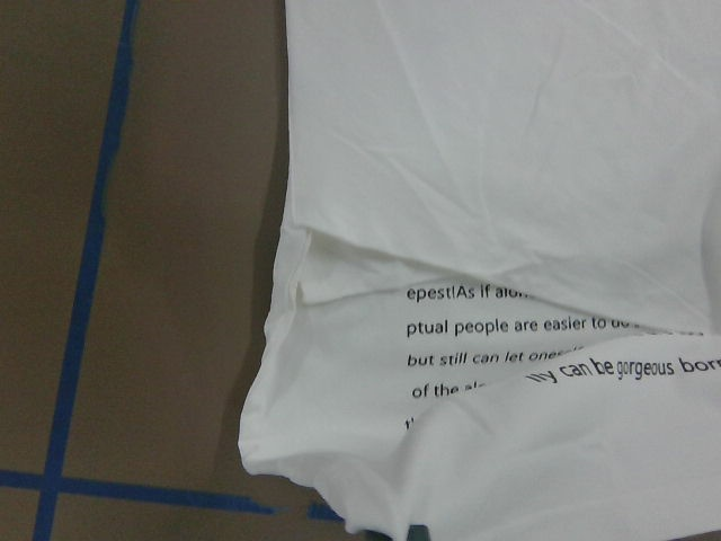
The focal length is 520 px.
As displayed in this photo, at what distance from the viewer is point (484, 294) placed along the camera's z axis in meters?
0.338

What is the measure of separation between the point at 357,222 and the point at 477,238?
0.260ft

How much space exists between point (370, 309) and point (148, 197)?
0.149m

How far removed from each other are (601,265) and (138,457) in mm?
326

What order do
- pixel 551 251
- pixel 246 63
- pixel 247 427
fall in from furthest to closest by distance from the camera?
pixel 551 251 > pixel 246 63 > pixel 247 427

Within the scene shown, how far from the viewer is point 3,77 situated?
291mm

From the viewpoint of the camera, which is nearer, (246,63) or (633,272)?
(246,63)

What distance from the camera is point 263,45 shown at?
1.036 ft

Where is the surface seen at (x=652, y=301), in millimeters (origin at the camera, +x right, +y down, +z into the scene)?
(208, 20, 373)

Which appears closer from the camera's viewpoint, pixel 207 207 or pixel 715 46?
pixel 207 207

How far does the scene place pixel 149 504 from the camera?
0.325 meters

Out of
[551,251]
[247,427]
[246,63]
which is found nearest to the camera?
[247,427]

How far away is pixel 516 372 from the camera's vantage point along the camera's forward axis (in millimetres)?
333

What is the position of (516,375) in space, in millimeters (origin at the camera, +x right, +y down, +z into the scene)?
(92, 61, 312)

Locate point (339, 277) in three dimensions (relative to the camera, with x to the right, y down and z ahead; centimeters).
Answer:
(-1.3, 0.3, 31.6)

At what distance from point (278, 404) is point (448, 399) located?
0.098 metres

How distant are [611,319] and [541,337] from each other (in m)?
0.059

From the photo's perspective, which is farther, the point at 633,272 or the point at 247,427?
the point at 633,272

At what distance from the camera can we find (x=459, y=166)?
335mm

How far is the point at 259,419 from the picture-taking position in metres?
0.298

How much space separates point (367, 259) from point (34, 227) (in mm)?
193

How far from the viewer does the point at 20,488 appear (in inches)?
12.19

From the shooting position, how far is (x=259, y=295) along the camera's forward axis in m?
0.328
